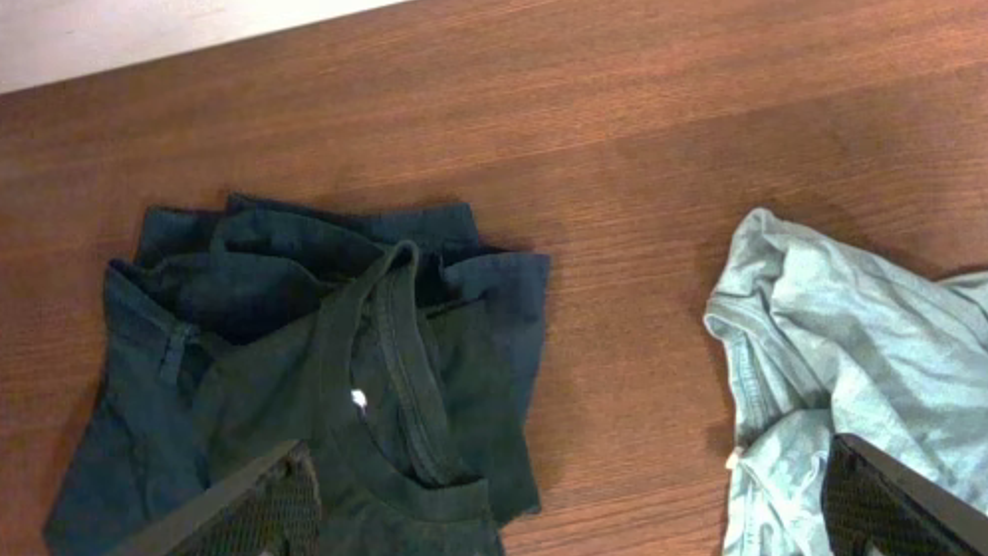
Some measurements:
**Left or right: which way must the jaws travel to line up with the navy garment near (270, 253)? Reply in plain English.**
Measured against the claw, the navy garment near (270, 253) lies left.

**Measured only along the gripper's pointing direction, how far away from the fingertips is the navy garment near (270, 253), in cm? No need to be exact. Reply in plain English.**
The fingertips would draw even with the navy garment near (270, 253) after a forward move of 32 centimeters.

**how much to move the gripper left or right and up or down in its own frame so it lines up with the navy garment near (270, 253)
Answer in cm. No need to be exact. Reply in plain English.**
The in-plane displacement from the gripper axis to the navy garment near (270, 253) amounts to 21 centimeters to the left and 13 centimeters down.

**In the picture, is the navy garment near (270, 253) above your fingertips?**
Yes.

